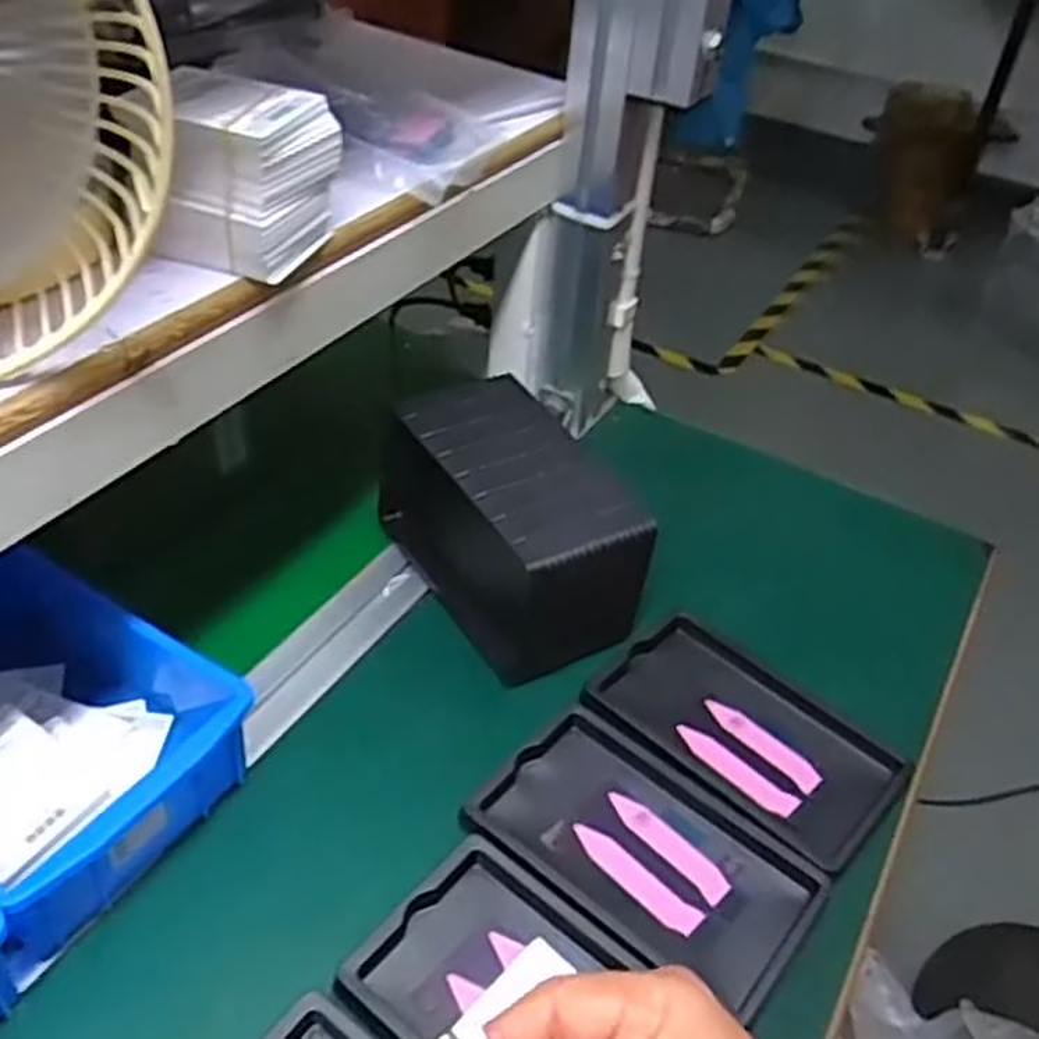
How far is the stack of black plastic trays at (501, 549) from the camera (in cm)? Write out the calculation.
Edges: (417, 395), (610, 646)
Physical size ≈ 18.9 cm
Size in the image = √((610 - 417)² + (646 - 395)²) = 317 px
Focal length ≈ 990 px
Depth = focal length · physical size / size in the image = 990 · 18.9 / 317 = 59.0 cm
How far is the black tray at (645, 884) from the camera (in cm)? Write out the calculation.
Edges: (511, 760), (791, 958)
Physical size ≈ 16.8 cm
Size in the image = √((791 - 511)² + (958 - 760)²) = 343 px
Depth = focal length · physical size / size in the image = 990 · 16.8 / 343 = 48.5 cm
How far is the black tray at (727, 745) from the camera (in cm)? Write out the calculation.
Edges: (628, 650), (875, 826)
Physical size ≈ 16.8 cm
Size in the image = √((875 - 628)² + (826 - 650)²) = 303 px
Depth = focal length · physical size / size in the image = 990 · 16.8 / 303 = 54.9 cm
